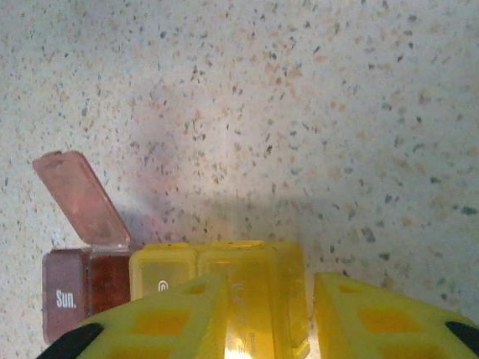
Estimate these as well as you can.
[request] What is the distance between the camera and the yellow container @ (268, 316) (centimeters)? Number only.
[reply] 8.7
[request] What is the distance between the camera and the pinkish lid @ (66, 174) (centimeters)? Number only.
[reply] 11.0
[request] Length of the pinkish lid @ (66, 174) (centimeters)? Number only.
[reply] 3.9
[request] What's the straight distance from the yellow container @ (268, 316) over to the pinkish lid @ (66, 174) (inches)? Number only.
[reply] 3.2
